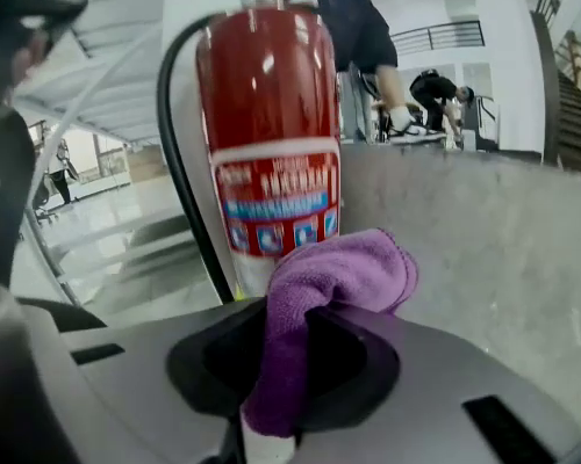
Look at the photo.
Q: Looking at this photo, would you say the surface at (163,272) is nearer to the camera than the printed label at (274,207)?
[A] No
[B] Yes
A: [A] No
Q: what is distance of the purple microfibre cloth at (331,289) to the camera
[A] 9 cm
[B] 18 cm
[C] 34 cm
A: [A] 9 cm
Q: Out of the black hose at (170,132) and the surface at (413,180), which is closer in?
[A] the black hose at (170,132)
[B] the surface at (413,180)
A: [A] the black hose at (170,132)
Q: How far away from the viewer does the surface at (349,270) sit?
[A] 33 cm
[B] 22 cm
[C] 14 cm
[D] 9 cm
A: [D] 9 cm
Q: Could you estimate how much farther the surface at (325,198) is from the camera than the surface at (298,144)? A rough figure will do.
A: 3 cm
